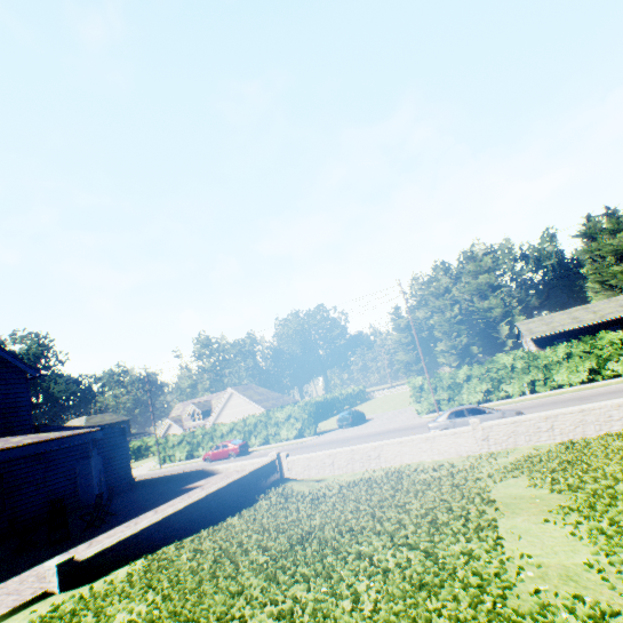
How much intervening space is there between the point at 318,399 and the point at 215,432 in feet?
67.7

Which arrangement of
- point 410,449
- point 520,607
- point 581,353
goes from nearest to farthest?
point 520,607
point 410,449
point 581,353

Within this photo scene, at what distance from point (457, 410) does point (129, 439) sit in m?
72.5

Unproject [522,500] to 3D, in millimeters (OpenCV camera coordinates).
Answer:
(4707, 4236, 7980)

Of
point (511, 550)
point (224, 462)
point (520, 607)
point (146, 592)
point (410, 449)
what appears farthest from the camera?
point (224, 462)

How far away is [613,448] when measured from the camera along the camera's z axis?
11203 mm

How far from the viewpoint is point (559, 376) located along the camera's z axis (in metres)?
28.2

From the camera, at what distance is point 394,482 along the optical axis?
1347 centimetres

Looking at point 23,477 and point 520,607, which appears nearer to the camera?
point 520,607

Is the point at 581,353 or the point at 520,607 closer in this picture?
the point at 520,607

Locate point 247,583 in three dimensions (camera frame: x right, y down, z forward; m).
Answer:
(-1.12, 4.81, 6.24)

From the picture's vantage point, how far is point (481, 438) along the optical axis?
1589 centimetres

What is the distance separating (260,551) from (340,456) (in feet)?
37.0

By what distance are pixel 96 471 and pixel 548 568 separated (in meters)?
16.0

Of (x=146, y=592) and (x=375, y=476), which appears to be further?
(x=375, y=476)

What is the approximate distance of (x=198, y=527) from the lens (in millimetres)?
11952

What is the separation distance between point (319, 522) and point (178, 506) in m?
5.20

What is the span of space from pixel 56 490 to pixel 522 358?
105 ft

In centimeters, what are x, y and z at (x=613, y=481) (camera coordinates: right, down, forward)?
(667, 380, 794)

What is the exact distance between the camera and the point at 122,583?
302 inches

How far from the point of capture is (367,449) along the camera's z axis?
17935 mm

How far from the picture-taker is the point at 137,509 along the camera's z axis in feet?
47.0

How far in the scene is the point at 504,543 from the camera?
5.79 meters
